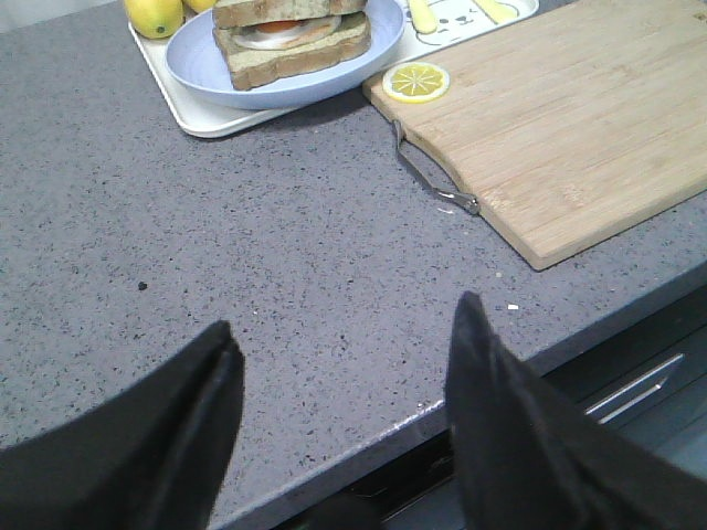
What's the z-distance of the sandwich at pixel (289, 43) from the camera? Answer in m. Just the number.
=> 0.483
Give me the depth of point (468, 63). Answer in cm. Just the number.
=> 48.1
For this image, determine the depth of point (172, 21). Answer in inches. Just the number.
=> 22.5
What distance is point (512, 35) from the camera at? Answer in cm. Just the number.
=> 50.5
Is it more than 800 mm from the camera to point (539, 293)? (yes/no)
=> No
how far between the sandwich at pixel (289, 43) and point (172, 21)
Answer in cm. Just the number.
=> 16.7
